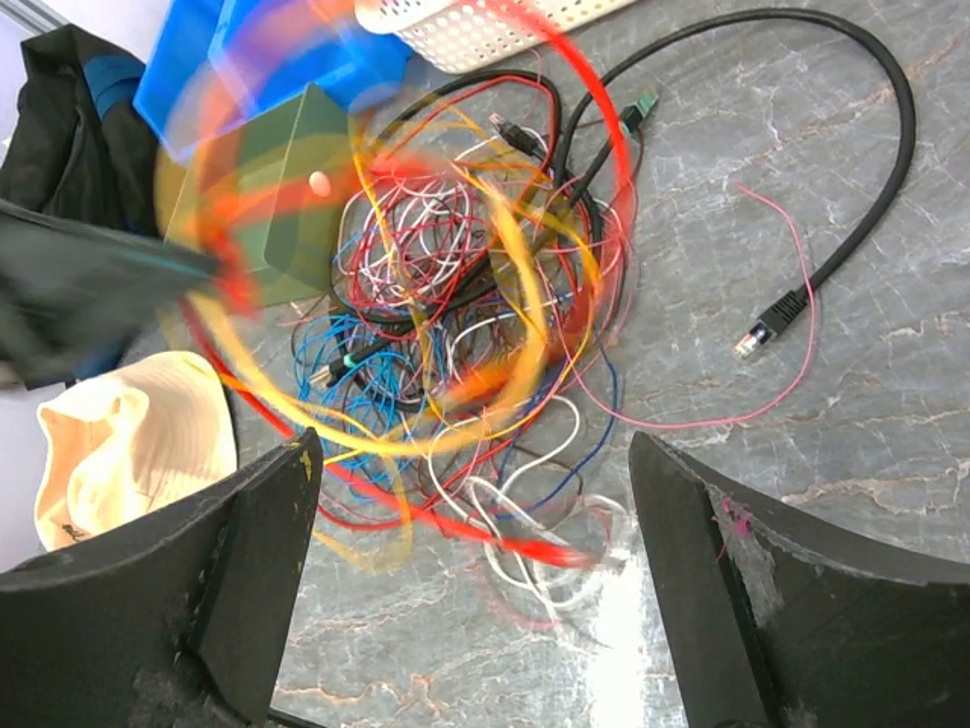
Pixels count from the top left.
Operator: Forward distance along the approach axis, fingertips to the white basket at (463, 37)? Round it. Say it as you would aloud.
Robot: forty-one centimetres
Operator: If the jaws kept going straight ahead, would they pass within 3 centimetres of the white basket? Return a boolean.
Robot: false
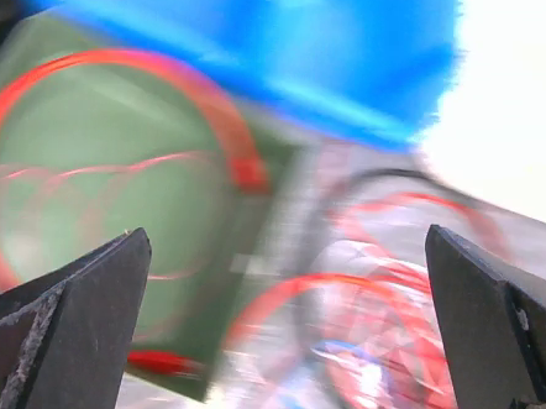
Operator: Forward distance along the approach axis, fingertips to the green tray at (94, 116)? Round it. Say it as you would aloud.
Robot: nineteen centimetres
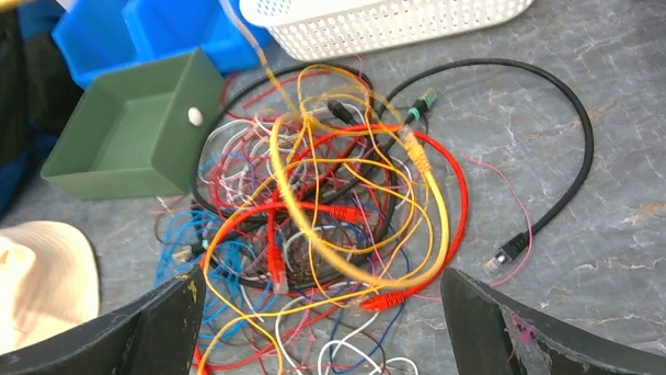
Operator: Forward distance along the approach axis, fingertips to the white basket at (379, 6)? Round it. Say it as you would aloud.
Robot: thirty-seven centimetres
